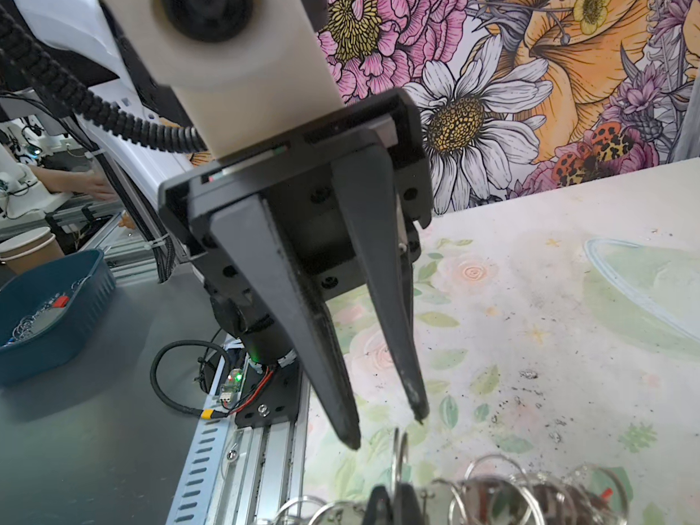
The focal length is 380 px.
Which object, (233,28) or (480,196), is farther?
(480,196)

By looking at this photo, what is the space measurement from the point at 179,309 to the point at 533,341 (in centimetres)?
54.0

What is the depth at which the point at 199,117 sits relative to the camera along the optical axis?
0.138 metres

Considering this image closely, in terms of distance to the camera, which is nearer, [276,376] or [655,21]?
[276,376]

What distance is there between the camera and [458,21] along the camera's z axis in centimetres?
58.8

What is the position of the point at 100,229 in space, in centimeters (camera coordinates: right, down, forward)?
(-66.0, -7.8, 110.9)

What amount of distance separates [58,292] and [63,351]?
210 mm

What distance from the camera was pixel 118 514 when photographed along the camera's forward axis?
385 mm

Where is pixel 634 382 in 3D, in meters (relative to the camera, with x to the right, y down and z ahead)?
(0.284, 0.112, 0.341)

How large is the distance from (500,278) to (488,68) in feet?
1.102

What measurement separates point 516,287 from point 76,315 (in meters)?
0.641

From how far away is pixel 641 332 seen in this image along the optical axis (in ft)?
1.259

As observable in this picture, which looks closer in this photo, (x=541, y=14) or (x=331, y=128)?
(x=331, y=128)

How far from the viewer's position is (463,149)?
685 mm

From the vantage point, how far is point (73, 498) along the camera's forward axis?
0.414 meters

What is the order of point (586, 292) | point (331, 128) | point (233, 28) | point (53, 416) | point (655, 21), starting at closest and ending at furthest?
point (233, 28) → point (331, 128) → point (586, 292) → point (53, 416) → point (655, 21)

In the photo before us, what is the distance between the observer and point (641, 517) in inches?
10.11

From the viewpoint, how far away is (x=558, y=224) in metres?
0.575

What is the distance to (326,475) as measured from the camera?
1.170ft

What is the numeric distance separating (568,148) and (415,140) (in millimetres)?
675

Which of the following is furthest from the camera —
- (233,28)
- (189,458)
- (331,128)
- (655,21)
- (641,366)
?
(655,21)

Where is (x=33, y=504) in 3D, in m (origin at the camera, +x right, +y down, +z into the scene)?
(-0.330, 0.239, 0.422)

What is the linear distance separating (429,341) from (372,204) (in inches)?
14.08
